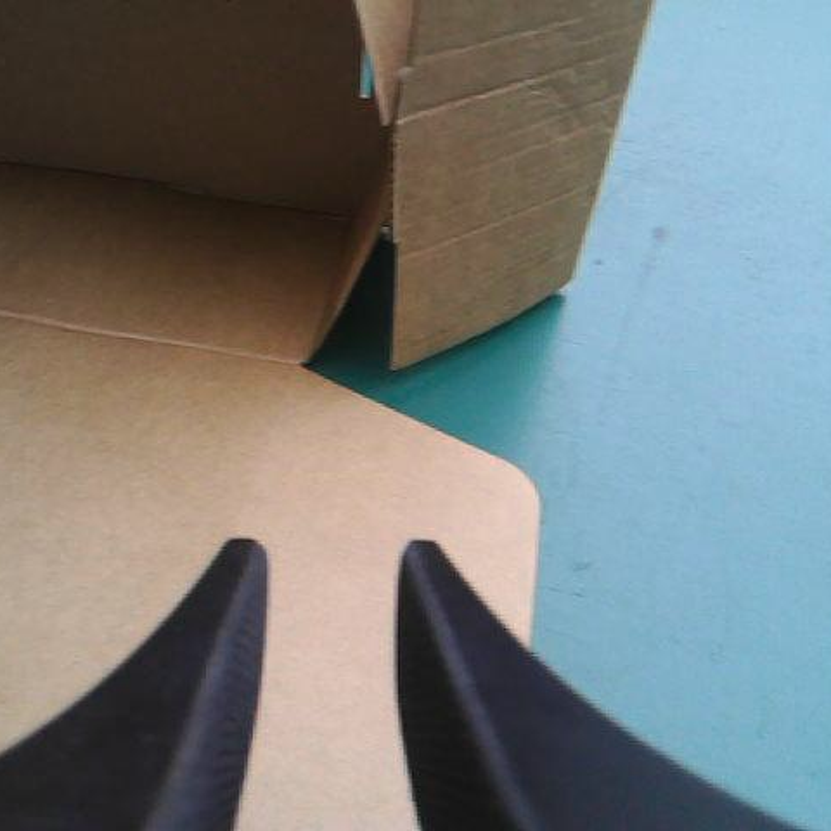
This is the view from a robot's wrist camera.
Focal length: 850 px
To line up with the flat lid at (30, 520), the gripper must shift left.
Measured along the approach axis, the fingertips are short of the flat lid at (30, 520) by one hundred fifty-one millimetres.
